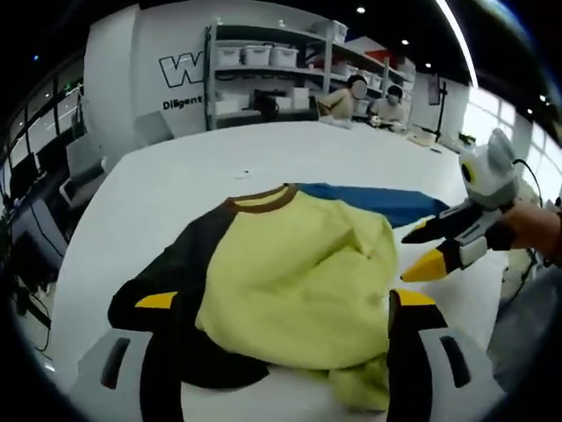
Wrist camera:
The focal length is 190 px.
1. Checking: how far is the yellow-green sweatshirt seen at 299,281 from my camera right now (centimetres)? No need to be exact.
20 centimetres.
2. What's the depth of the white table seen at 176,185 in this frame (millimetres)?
384 millimetres.
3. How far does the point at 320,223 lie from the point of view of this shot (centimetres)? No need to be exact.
28 centimetres.
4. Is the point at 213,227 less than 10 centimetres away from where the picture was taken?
No.
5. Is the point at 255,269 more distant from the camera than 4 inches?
Yes.
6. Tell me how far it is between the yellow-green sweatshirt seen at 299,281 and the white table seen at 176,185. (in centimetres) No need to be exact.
36 centimetres.
